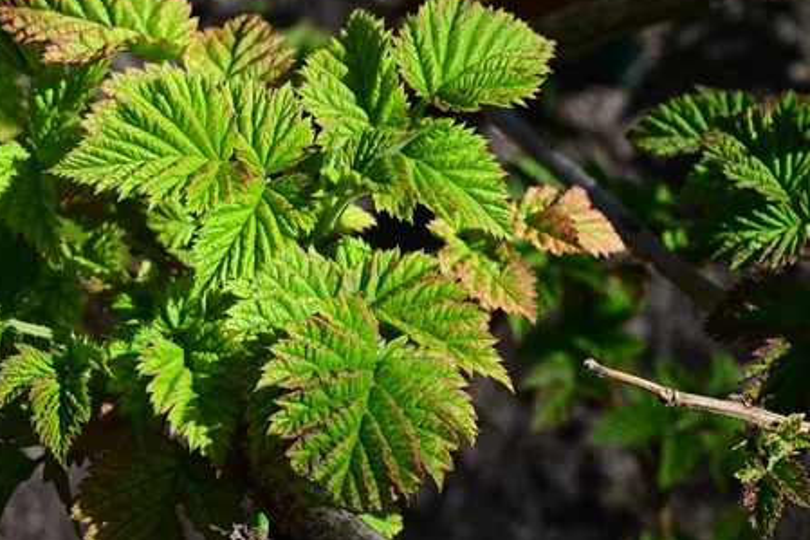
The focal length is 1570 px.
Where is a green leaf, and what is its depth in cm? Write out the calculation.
Position in the image: (385, 293)
Edge pixels: (233, 286), (486, 325)
Apparent size = √((486 - 233)² + (325 - 286)²) = 256 px
Real size ≈ 5.7 cm
Depth = focal length · real size / apparent size = 1570 · 5.7 / 256 = 35.0 cm
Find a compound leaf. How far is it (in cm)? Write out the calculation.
Position in the image: (365, 407)
Edge pixels: (282, 340), (442, 474)
Apparent size = √((442 - 282)² + (474 - 340)²) = 209 px
Real size ≈ 4.5 cm
Depth = focal length · real size / apparent size = 1570 · 4.5 / 209 = 33.8 cm
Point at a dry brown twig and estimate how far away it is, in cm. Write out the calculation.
Position in the image: (697, 400)
Edge pixels: (585, 367), (809, 432)
Apparent size = √((809 - 585)² + (432 - 367)²) = 233 px
Real size ≈ 5.2 cm
Depth = focal length · real size / apparent size = 1570 · 5.2 / 233 = 35.0 cm
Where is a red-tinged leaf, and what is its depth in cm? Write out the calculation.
Position in the image: (240, 51)
Edge pixels: (186, 51), (294, 53)
Apparent size = √((294 - 186)² + (53 - 51)²) = 108 px
Real size ≈ 2.6 cm
Depth = focal length · real size / apparent size = 1570 · 2.6 / 108 = 37.8 cm
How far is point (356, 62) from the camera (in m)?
0.366
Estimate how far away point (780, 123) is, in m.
0.391
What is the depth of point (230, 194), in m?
0.345
